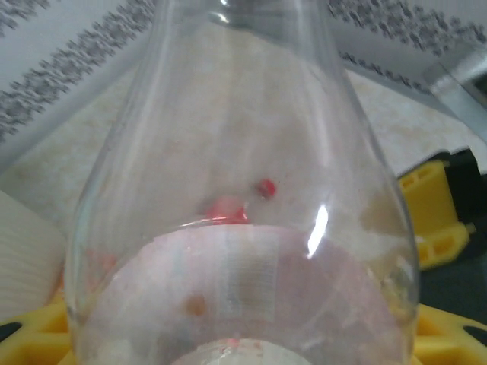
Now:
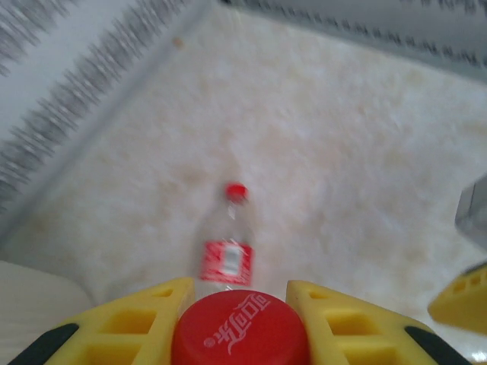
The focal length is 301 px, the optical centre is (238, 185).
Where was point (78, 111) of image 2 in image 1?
[72, 77]
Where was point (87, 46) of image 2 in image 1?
[90, 22]
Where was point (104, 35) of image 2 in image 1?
[107, 14]
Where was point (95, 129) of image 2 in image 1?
[84, 96]
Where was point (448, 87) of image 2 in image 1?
[383, 100]
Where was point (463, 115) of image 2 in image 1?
[390, 121]
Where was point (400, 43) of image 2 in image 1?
[353, 63]
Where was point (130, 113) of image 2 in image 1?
[119, 87]
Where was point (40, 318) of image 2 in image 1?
[29, 234]
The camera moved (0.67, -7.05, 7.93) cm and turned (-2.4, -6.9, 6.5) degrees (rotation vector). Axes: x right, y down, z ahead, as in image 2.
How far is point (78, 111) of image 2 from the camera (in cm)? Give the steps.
Match in image 1: (72, 77)
Lens distortion: small
With the camera's turn undone = (72, 77) rotated by (2.4, 6.9, -6.5) degrees = (103, 86)
Disparity in x = 103 - 78 = 25 px
Pixels from centre = 103 - 238 = -135 px
Depth = (focal length * move right - pixels from centre * move ahead) / disparity = (301 * 0.67 - (-135) * 7.93) / 25 = (201.67 - (-1070.55)) / 25 = 1272.22 / 25 = 50.9 cm
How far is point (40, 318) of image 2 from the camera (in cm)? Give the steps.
Match in image 1: (29, 234)
Lens distortion: small
With the camera's turn undone = (29, 234) rotated by (2.4, 6.9, -6.5) degrees = (85, 238)
Disparity in y = 238 - 318 = -80 px
Pixels from centre = 238 - 185 = 53 px
Depth = (focal length * move down - pixels from centre * move ahead) / disparity = (301 * (-7.05) - 53 * 7.93) / (-80) = (-2122.05 - 420.29) / (-80) = -2542.34 / (-80) = 31.8 cm
